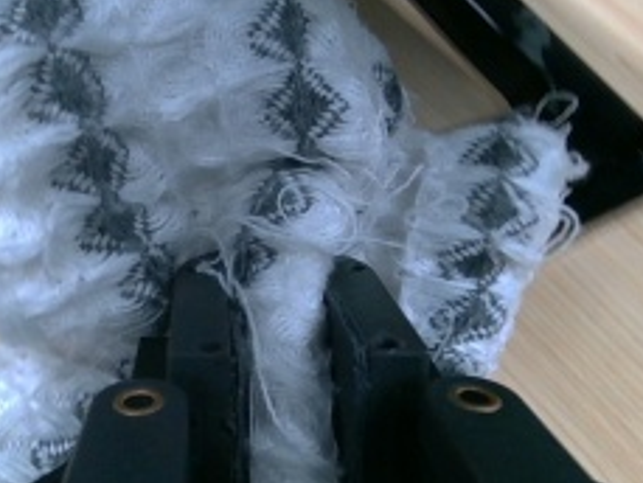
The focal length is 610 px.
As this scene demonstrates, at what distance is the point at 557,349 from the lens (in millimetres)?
156

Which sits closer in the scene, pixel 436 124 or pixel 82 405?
pixel 82 405

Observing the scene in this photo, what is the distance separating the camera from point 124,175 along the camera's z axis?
0.277ft

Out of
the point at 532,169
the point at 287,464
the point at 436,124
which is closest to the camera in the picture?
the point at 287,464

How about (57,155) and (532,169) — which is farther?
(532,169)

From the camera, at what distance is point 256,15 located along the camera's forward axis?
0.088 meters

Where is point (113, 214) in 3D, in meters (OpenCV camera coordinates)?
(-0.030, -0.004, 0.084)

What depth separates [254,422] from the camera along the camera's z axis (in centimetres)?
8.0

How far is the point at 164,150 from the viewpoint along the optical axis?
87 mm

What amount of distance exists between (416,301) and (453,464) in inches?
1.49

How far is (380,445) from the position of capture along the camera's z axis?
0.075 metres

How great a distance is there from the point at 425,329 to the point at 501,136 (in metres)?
0.034

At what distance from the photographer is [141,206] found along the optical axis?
0.282 feet

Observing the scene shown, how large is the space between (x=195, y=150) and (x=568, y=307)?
115 mm

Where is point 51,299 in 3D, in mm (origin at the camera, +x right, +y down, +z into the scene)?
(-38, 8, 81)

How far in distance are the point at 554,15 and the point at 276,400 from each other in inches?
8.85

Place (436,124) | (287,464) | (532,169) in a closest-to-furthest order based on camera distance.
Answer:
(287,464), (532,169), (436,124)

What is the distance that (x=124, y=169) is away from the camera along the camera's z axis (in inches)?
3.32

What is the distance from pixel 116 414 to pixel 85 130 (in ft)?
0.133

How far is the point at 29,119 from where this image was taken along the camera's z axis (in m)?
0.078

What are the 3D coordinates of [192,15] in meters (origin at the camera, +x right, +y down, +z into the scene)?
(-0.018, -0.032, 0.085)

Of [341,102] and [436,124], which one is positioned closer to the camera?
[341,102]

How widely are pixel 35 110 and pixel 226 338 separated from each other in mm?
40
